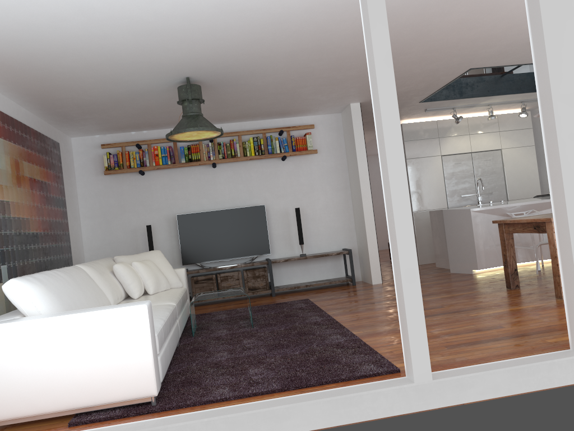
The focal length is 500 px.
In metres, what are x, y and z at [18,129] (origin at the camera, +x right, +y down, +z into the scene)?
(-2.70, -0.87, 5.01)

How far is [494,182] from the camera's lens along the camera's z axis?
28.6ft

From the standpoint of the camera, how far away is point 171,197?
704 centimetres

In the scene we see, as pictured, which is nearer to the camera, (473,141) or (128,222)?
(128,222)

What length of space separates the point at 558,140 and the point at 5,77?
428 centimetres

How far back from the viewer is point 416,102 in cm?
729

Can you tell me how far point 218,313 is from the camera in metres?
5.77

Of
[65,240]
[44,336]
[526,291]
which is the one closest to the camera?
[44,336]

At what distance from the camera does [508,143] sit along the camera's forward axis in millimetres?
8769

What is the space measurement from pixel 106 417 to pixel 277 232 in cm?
464

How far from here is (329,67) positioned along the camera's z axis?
16.8 ft

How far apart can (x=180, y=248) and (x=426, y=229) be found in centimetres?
418

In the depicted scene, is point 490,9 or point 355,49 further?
point 355,49

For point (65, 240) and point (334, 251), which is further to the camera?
point (334, 251)

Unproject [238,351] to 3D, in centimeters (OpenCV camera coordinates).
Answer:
(-38, 106, 386)

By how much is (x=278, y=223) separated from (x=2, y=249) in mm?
3737

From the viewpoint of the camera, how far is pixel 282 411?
2.28 m

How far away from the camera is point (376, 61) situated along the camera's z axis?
2.29m

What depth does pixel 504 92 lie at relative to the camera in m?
7.47

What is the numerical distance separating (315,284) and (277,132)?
2.24 m

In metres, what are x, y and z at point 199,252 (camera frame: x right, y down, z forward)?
(-1.21, 0.51, 6.87)

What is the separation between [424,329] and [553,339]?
4.93ft

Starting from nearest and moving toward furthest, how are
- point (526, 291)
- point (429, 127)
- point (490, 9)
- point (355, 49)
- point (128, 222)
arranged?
point (490, 9) → point (355, 49) → point (526, 291) → point (128, 222) → point (429, 127)
